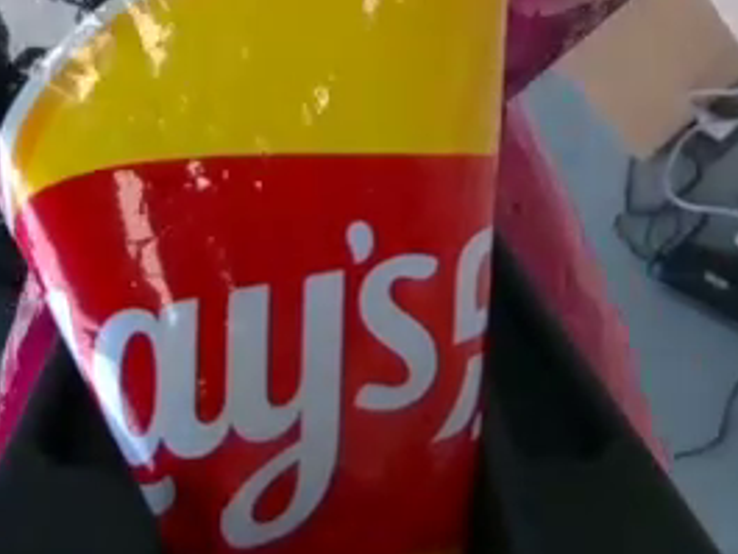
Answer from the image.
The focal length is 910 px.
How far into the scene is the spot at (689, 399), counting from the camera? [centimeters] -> around 155.2 centimeters
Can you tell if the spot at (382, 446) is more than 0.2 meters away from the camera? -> no
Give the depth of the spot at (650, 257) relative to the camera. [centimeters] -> around 172.0 centimeters
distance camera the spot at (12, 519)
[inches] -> around 2.9 inches
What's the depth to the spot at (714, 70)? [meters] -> around 1.754 meters
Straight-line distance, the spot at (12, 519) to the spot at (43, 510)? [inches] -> around 0.1 inches
